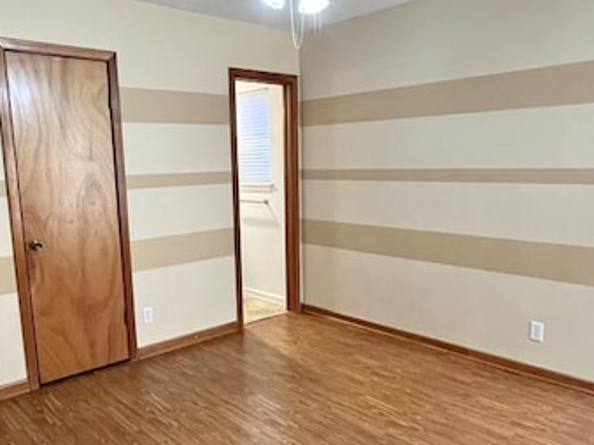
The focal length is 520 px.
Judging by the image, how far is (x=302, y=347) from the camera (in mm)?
3917

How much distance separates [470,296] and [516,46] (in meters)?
1.63

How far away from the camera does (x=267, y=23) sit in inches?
166

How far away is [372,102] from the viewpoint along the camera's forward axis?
4.08 m

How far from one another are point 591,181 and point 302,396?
208cm

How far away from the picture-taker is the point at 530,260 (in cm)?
334

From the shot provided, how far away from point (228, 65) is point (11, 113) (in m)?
1.66

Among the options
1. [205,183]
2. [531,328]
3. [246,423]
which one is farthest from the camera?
[205,183]

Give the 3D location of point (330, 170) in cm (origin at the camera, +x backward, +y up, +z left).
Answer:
(-445, 43, -27)

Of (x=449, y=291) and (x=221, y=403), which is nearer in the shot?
(x=221, y=403)

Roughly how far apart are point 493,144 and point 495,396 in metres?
1.57

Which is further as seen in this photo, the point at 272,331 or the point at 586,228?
the point at 272,331

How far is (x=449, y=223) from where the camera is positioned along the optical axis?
3696 mm

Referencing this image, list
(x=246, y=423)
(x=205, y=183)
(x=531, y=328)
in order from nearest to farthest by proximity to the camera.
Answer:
(x=246, y=423), (x=531, y=328), (x=205, y=183)

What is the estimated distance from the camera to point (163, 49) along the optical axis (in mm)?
3675

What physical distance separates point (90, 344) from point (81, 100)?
1.60 metres

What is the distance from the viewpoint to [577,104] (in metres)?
3.08

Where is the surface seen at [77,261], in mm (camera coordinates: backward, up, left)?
(-3335, -264, 1444)

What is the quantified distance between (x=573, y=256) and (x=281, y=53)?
2726 mm

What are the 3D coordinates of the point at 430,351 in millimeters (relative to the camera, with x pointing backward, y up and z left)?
(-3809, -949, -961)

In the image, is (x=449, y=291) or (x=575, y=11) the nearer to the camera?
(x=575, y=11)

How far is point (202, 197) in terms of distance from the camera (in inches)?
157

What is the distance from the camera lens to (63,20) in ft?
10.4
